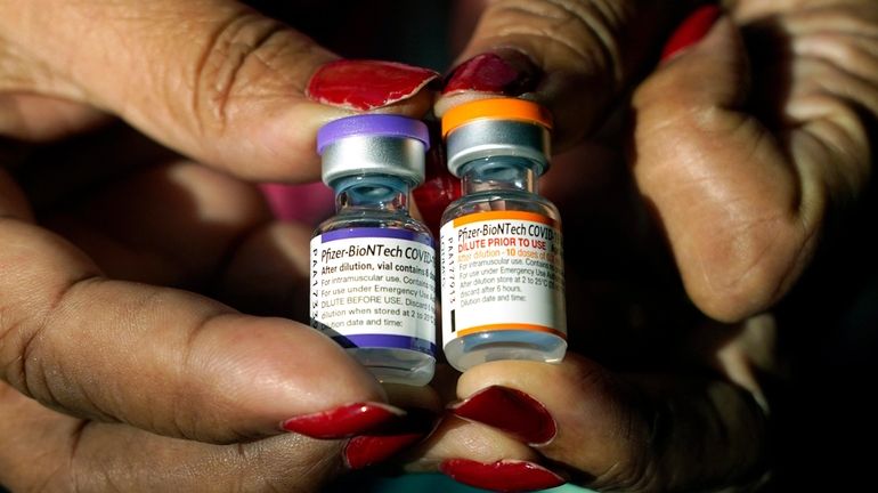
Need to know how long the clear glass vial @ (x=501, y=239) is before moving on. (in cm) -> I'd guess 3.6 cm.
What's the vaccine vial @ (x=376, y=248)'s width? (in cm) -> 1.7 cm
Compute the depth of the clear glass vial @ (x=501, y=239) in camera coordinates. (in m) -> I'd say 0.204 m.
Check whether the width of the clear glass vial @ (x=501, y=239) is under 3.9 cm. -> yes
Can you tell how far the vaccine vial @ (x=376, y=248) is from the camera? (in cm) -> Roughly 20.4 cm from the viewpoint.
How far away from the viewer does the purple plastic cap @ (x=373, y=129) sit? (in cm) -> It's about 21.0 cm away.
